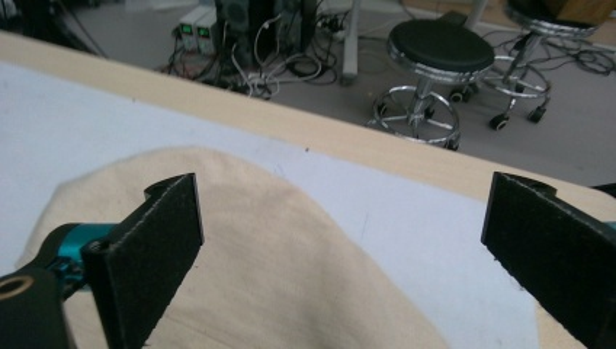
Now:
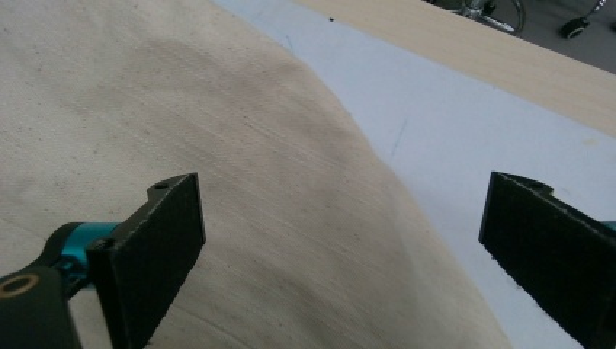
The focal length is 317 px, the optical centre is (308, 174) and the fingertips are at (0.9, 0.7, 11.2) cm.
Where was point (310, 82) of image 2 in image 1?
[302, 198]
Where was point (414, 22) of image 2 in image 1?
[365, 144]
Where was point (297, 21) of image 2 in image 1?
[283, 153]
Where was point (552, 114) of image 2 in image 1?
[468, 198]
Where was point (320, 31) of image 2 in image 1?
[300, 158]
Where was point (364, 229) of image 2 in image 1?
[347, 283]
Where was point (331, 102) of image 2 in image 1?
[316, 208]
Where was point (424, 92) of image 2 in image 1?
[378, 192]
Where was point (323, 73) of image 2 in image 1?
[306, 187]
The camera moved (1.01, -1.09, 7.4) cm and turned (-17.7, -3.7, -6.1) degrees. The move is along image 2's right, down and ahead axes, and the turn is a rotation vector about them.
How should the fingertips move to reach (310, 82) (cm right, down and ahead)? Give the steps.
Same point in image 1: (302, 198)
Lens distortion: small
Without the rotation = (302, 198) rotated by (17.7, 3.7, 6.1) degrees = (325, 99)
Shift in y = 99 − 82 = 17 px
Pixels from centre = 99 − 174 = -75 px
Depth = (focal length × move down − pixels from centre × move ahead) ÷ shift = (317 × (-1.09) − (-75) × 7.4) ÷ 17 = (-345.53 − (-555)) ÷ 17 = 209.47 ÷ 17 = 12.3 cm
Right of the camera = (x − centre x) × depth ÷ focal length = (310 − 308) × 12.3 ÷ 317 = 0.1 cm
Down from the camera = (y − centre y) × depth ÷ focal length = (82 − 174) × 12.3 ÷ 317 = -3.6 cm
Offset = (right, down, depth) − fingertips = (0.1, -3.6, 12.3) − (0.9, 0.7, 11.2) = (-0.8, -4.3, 1.1) cm
Between the fingers? no
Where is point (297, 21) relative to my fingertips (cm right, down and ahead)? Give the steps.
Same point in image 1: (283, 153)
Lens distortion: small
Without the rotation = (283, 153) rotated by (17.7, 3.7, 6.1) degrees = (311, 48)
Shift in y = 48 − 21 = 27 px
Pixels from centre = 48 − 174 = -126 px
Depth = (focal length × move down − pixels from centre × move ahead) ÷ shift = (317 × (-1.09) − (-126) × 7.4) ÷ 27 = (-345.53 − (-932.4)) ÷ 27 = 586.87 ÷ 27 = 21.7 cm
Right of the camera = (x − centre x) × depth ÷ focal length = (297 − 308) × 21.7 ÷ 317 = -0.8 cm
Down from the camera = (y − centre y) × depth ÷ focal length = (21 − 174) × 21.7 ÷ 317 = -10.5 cm
Offset = (right, down, depth) − fingertips = (-0.8, -10.5, 21.7) − (0.9, 0.7, 11.2) = (-1.7, -11.2, 10.5) cm
Between the fingers? no
